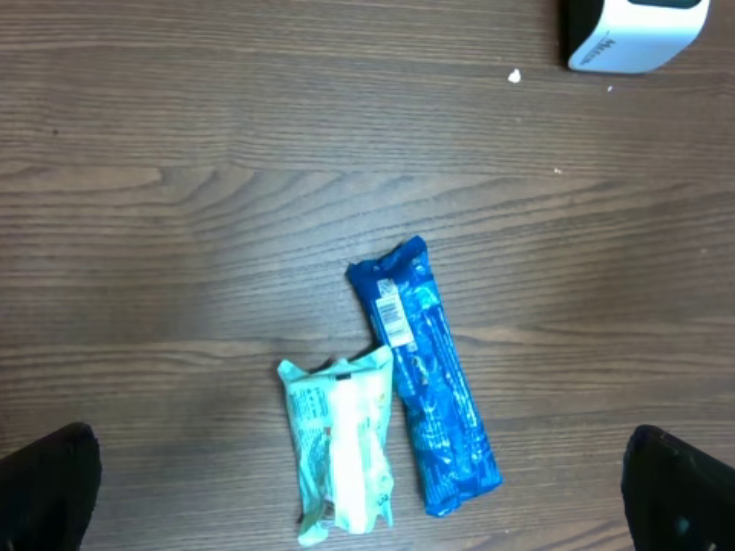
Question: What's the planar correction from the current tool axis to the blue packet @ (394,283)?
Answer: 2.8 cm right, 8.6 cm down

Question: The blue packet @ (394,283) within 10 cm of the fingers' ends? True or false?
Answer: false

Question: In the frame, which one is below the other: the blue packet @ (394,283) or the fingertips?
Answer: the fingertips

